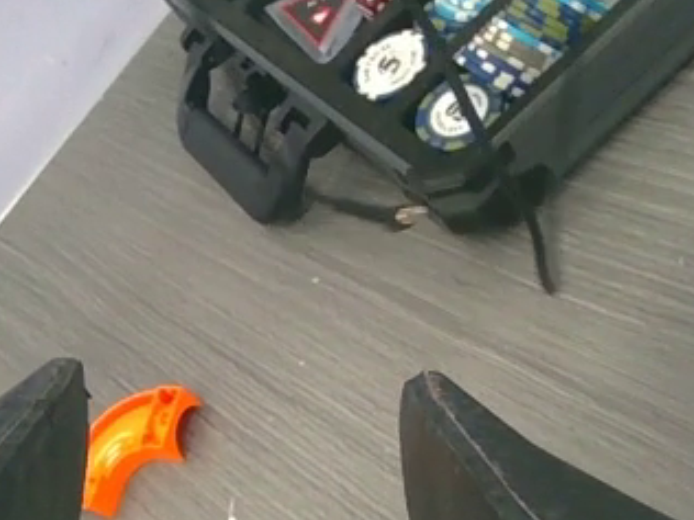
From the camera's viewpoint, the closer of the spot at (119, 132) and the spot at (71, 55) is the spot at (119, 132).
The vector from the spot at (64, 332) to the spot at (363, 40) has a length of 23.8 centimeters.
Of the spot at (486, 229) and the spot at (64, 332), the more remote from the camera is the spot at (64, 332).
The z-distance from the camera to the spot at (534, 365) is 39.0 centimeters.
The spot at (363, 40) is at a depth of 46.7 centimeters.
